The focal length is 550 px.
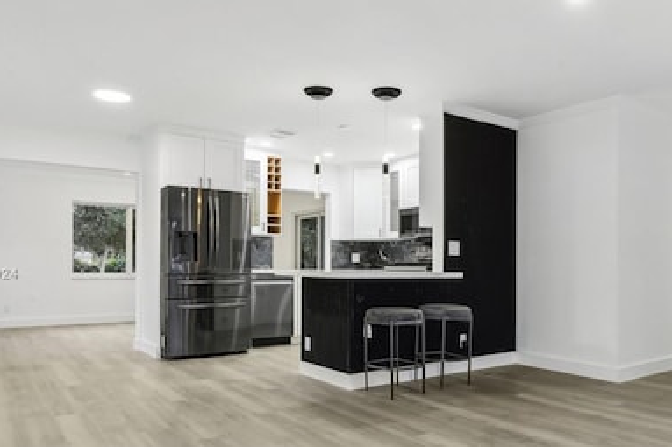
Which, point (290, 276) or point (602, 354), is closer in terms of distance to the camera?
point (602, 354)

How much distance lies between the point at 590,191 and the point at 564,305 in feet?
3.60

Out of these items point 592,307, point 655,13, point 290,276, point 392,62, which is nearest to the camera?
point 655,13

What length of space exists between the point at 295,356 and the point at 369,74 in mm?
3174

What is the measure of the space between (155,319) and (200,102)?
2453 millimetres

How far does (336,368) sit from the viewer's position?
457cm

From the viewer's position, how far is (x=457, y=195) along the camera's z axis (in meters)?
5.15

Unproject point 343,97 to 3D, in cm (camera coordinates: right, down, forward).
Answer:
(7, -111, 501)

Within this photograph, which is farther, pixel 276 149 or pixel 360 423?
pixel 276 149

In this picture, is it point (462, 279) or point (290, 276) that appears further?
point (290, 276)

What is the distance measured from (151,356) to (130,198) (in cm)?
478

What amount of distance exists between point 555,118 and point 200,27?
11.3 ft

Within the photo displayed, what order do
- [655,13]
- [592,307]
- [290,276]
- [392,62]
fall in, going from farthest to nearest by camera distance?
[290,276] > [592,307] > [392,62] > [655,13]

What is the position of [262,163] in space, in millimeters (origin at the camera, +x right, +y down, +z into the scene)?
(-968, -764, 7413)

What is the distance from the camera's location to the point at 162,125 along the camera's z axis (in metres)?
6.12

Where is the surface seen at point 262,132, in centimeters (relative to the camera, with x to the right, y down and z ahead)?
(-83, -101, 639)

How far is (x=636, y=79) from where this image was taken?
4386 mm

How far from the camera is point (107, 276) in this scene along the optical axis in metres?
9.78

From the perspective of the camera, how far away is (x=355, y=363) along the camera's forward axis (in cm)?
449

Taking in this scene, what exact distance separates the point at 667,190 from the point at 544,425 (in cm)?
310

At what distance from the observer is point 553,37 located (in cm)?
365

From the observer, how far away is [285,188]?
7866mm

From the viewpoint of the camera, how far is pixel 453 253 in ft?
16.6
